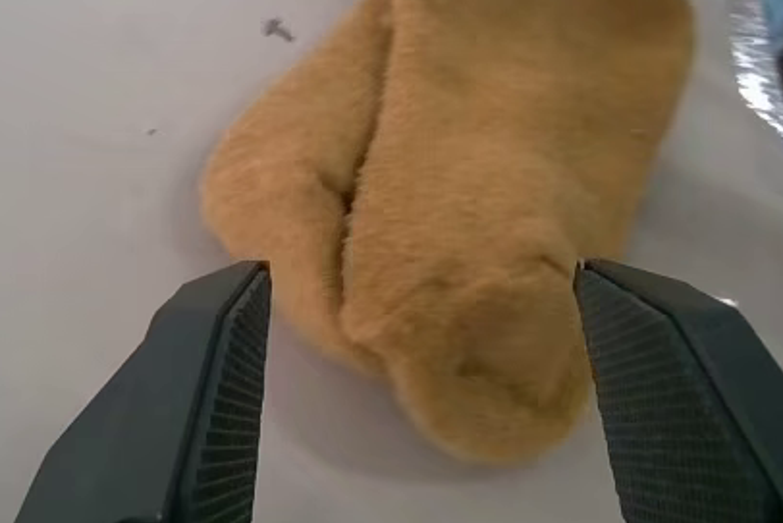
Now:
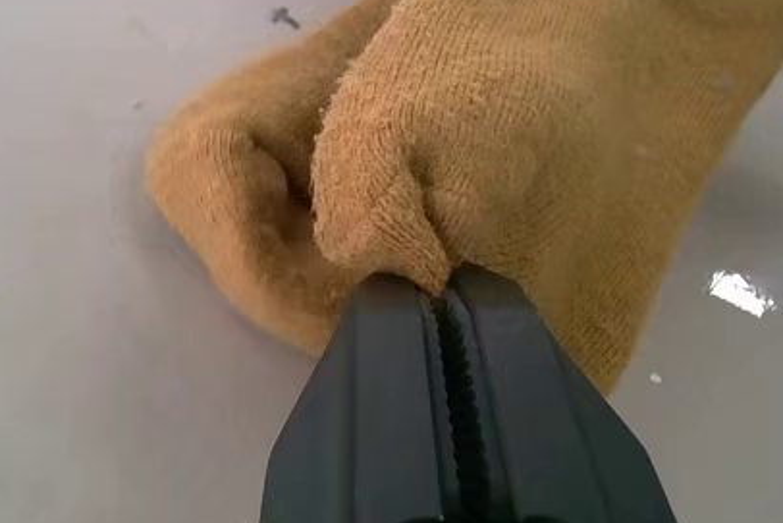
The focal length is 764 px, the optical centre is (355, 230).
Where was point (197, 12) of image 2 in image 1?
[200, 24]
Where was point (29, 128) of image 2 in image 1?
[60, 156]
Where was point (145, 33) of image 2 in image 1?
[154, 49]
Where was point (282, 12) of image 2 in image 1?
[275, 23]
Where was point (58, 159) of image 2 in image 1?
[94, 188]
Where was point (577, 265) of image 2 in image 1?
moved
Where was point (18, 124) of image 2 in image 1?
[49, 153]
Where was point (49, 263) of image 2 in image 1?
[105, 298]
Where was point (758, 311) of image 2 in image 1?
hidden
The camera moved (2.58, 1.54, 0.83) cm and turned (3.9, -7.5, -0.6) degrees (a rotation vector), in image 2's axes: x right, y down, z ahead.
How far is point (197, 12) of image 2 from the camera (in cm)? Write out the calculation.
In image 1: (200, 24)
Lens distortion: small
With the camera's turn undone = (200, 24) rotated by (-3.9, 7.5, 0.6) degrees = (305, 81)
Shift in x = 305 - 197 = 108 px
Pixels from centre = 305 - 355 = -50 px
Depth = (focal length × move right - pixels from centre × move ahead) / shift = (764 × 2.58 - (-50) × 0.83) / 108 = (1971.12 - (-41.5)) / 108 = 2012.62 / 108 = 18.6 cm
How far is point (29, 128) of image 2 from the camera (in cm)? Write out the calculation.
In image 1: (60, 156)
Lens distortion: small
With the camera's turn undone = (60, 156) rotated by (-3.9, 7.5, 0.6) degrees = (171, 208)
Shift in x = 171 - 29 = 142 px
Pixels from centre = 171 - 355 = -184 px
Depth = (focal length × move right - pixels from centre × move ahead) / shift = (764 × 2.58 - (-184) × 0.83) / 142 = (1971.12 - (-152.72)) / 142 = 2123.84 / 142 = 15.0 cm
